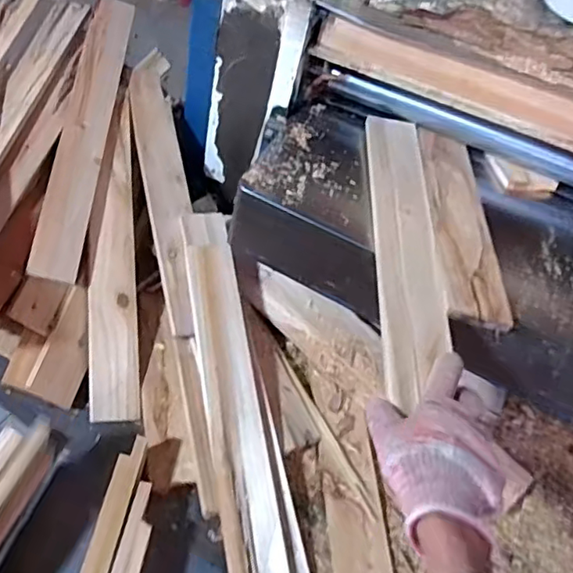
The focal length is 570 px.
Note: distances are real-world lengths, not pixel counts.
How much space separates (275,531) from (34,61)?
74.0 centimetres

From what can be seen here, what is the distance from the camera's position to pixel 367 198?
2.450ft

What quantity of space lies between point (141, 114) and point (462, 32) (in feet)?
1.553

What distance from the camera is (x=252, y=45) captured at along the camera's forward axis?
76.6 centimetres

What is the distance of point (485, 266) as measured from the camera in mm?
701

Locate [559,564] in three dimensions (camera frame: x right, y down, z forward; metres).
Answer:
(0.315, 0.325, 0.805)

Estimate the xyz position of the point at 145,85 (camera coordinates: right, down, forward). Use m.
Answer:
(-0.233, -0.331, 0.881)

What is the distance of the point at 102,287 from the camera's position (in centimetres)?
78.8

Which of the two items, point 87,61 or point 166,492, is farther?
point 87,61

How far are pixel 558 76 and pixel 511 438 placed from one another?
1.626 ft

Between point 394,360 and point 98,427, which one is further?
point 98,427

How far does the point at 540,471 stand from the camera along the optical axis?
87.7cm

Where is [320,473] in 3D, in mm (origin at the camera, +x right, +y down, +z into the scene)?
(35, 237, 798)

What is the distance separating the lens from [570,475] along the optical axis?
2.889 feet

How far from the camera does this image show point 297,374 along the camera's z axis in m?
0.882

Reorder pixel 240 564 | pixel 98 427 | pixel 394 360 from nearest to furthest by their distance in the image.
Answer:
1. pixel 394 360
2. pixel 240 564
3. pixel 98 427

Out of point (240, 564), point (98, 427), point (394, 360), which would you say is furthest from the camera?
point (98, 427)

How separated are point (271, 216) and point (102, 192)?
0.852ft

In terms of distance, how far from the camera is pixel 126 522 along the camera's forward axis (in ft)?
2.116

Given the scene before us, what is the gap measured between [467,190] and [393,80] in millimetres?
169

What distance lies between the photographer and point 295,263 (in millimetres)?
780

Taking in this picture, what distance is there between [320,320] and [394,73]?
1.168 ft
